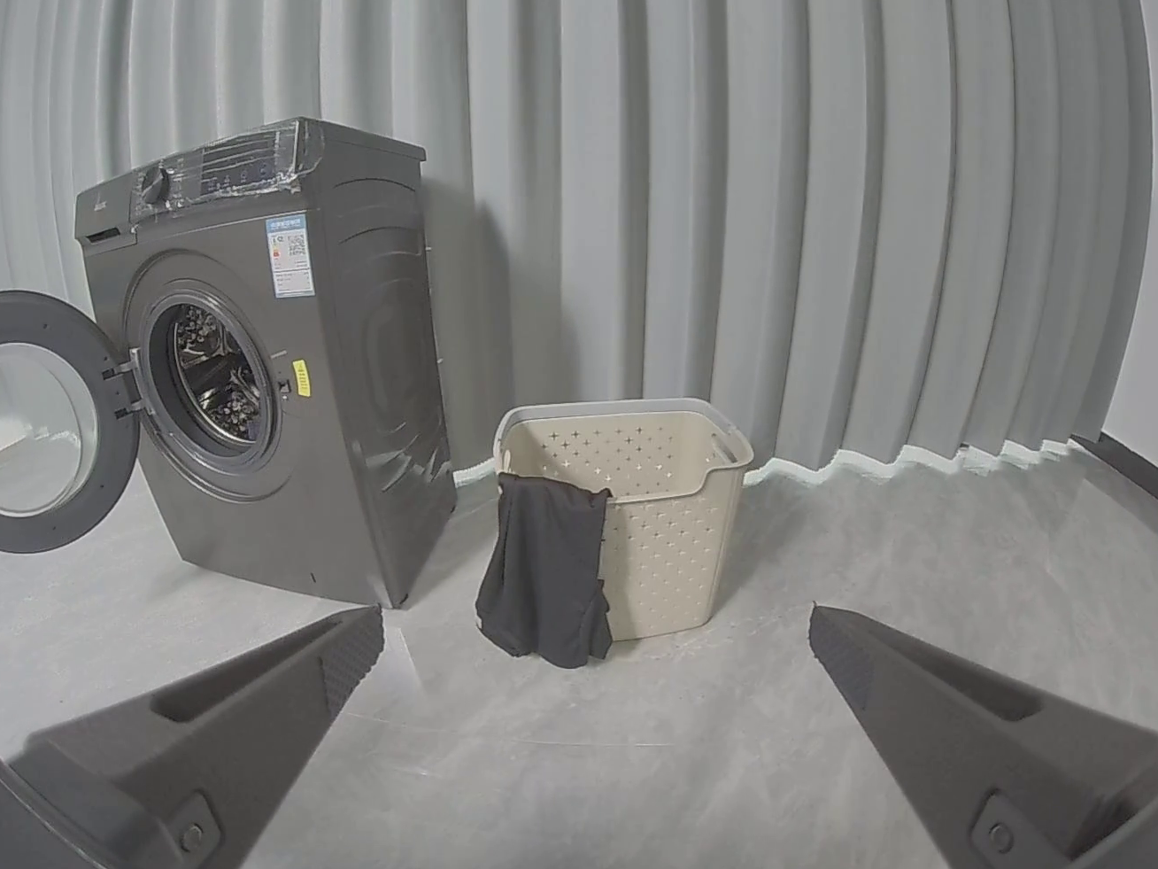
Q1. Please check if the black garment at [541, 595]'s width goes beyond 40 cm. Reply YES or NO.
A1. NO

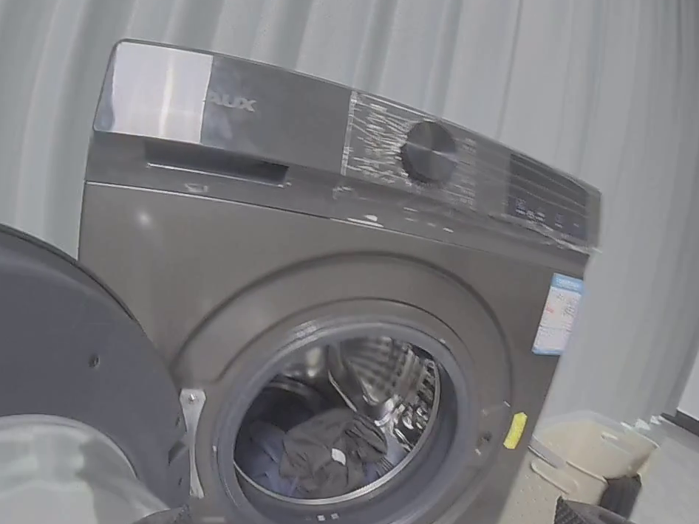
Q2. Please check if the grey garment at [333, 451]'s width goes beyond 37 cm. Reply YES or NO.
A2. NO

